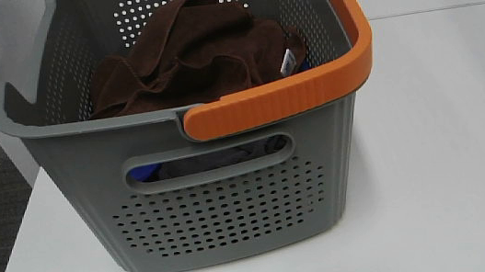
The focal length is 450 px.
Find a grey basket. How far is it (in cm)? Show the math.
Location: (268, 202)
Opposite edges: (29, 78), (330, 225)
Apparent span = sqrt((330 - 29)^2 + (225 - 78)^2) = 335 px
True span ≈ 28.9 cm
Depth = focal length * true span / apparent span = 450 * 28.9 / 335 = 38.8 cm
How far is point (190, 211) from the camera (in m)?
0.357
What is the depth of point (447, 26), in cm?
67.3
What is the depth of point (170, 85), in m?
0.450
